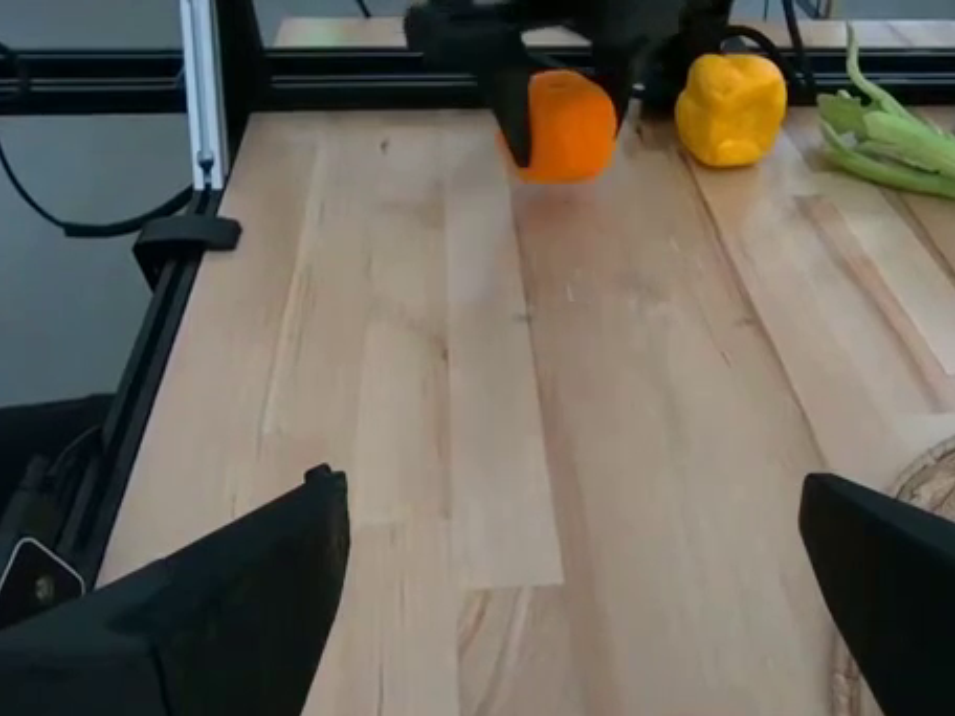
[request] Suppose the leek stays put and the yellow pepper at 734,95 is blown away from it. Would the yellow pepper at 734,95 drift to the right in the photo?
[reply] no
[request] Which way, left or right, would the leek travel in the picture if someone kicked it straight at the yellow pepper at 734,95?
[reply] left
